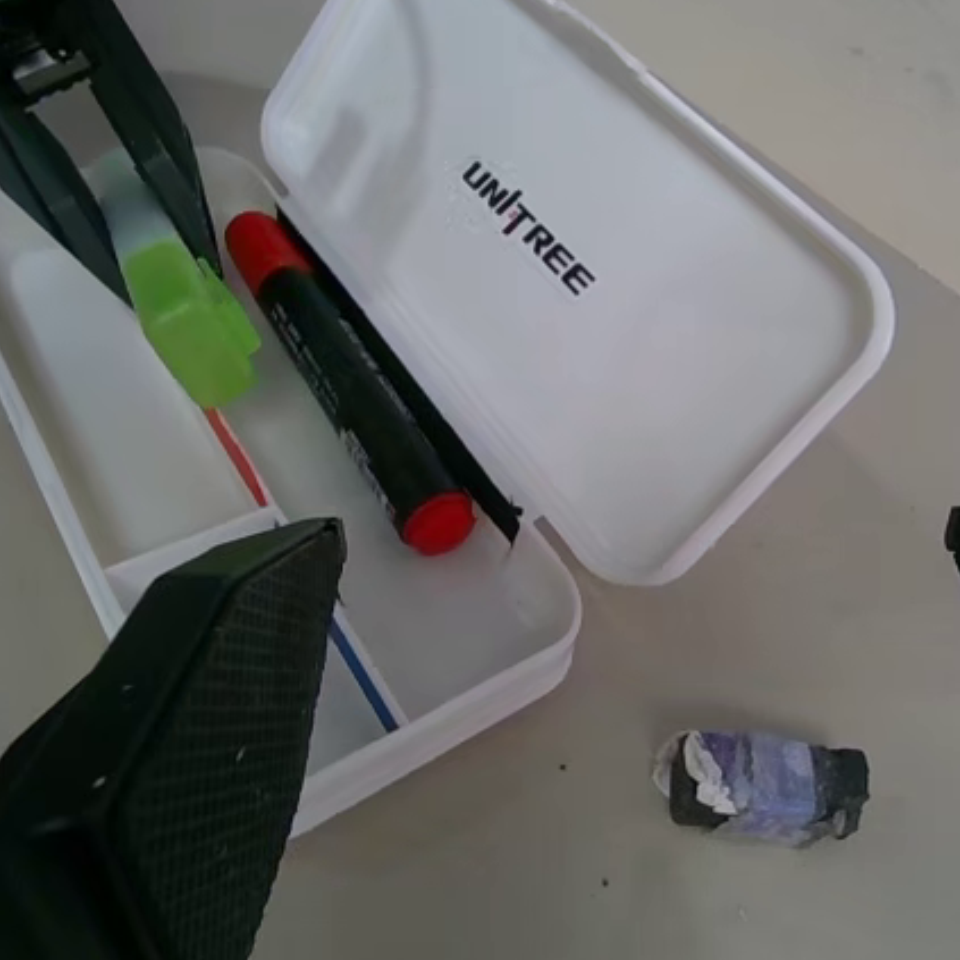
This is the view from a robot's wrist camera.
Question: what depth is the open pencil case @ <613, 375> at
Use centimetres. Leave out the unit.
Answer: 19.3

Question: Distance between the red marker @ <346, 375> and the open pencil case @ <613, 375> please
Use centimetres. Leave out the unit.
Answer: 6.5

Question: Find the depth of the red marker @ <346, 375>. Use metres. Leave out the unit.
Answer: 0.210

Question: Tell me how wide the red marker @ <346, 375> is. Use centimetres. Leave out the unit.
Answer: 1.6

